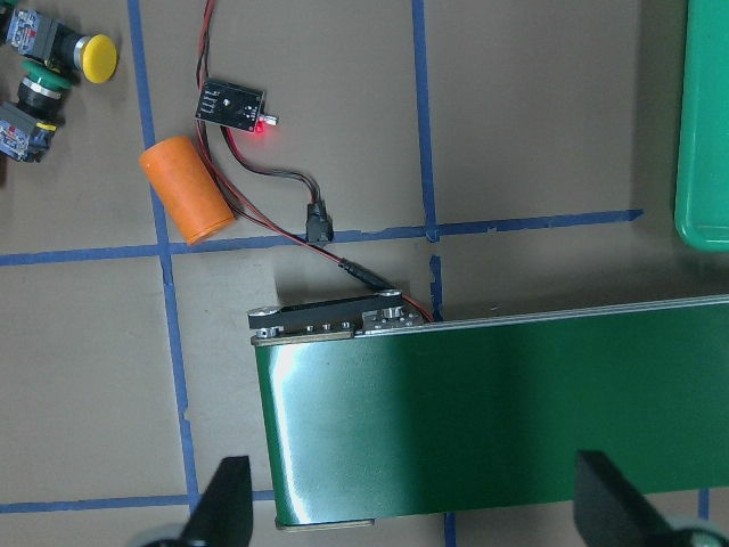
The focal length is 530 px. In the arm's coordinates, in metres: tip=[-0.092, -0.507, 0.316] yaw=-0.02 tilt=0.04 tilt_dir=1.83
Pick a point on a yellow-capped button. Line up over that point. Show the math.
Yellow-capped button: pixel (99, 51)
Spot straight below the gripper: (390, 327)
Offset right in the image ≈ -0.232 m
Offset up in the image ≈ 0.224 m
Image right, in the arm's axes = (cos(yaw), sin(yaw)) = (cos(-0.02), sin(-0.02)) = (1.000, -0.020)
Image up, in the arm's axes = (-sin(yaw), cos(yaw)) = (0.020, 1.000)
Move = offset right * image right + offset up * image up = -0.232 * (1.000, -0.020) + 0.224 * (0.020, 1.000) = (-0.228, 0.229) m
New position = tip + move = (-0.092, -0.507) + (-0.228, 0.229) = (-0.320, -0.278) m
Distance to move = sqrt((-0.228)^2 + 0.229^2) = 0.323 m
Lined up before the move (within 0.02 m)? 0.323 >= 0.02, so no
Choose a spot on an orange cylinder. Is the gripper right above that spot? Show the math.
Orange cylinder: pixel (178, 176)
Spot straight below the gripper: (390, 327)
Offset right in the image ≈ -0.167 m
Offset up in the image ≈ 0.122 m
Image right, in the arm's axes = (cos(yaw), sin(yaw)) = (cos(-0.02), sin(-0.02)) = (1.000, -0.020)
Image up, in the arm's axes = (-sin(yaw), cos(yaw)) = (0.020, 1.000)
Move = offset right * image right + offset up * image up = -0.167 * (1.000, -0.020) + 0.122 * (0.020, 1.000) = (-0.165, 0.125) m
New position = tip + move = (-0.092, -0.507) + (-0.165, 0.125) = (-0.257, -0.382) m
Distance to move = sqrt((-0.165)^2 + 0.125^2) = 0.207 m
Lined up (within 0.02 m)? 0.207 >= 0.02, so no
